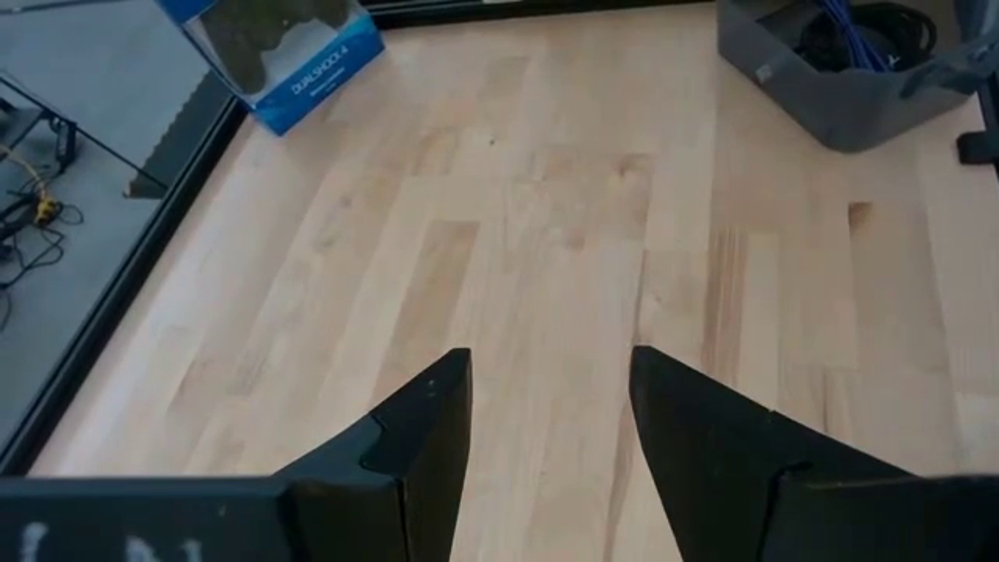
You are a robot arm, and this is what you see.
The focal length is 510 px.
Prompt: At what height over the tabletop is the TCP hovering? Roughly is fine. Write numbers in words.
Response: twenty-four centimetres

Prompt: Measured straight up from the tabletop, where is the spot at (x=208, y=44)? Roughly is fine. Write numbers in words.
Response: eleven centimetres

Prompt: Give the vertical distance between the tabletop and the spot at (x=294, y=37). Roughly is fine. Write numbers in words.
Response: seven centimetres

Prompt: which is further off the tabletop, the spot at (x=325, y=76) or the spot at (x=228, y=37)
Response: the spot at (x=228, y=37)

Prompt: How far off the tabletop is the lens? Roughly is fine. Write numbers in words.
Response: thirty-four centimetres

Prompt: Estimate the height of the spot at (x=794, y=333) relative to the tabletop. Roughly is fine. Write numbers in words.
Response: zero centimetres

